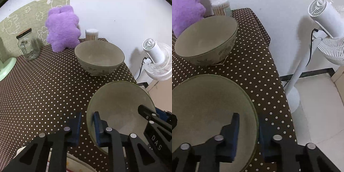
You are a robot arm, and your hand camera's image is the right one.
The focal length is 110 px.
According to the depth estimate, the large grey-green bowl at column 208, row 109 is 13 cm from the camera.
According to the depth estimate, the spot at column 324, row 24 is 29 cm from the camera.
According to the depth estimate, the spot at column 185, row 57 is 14 cm from the camera.
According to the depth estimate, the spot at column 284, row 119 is 17 cm from the camera.
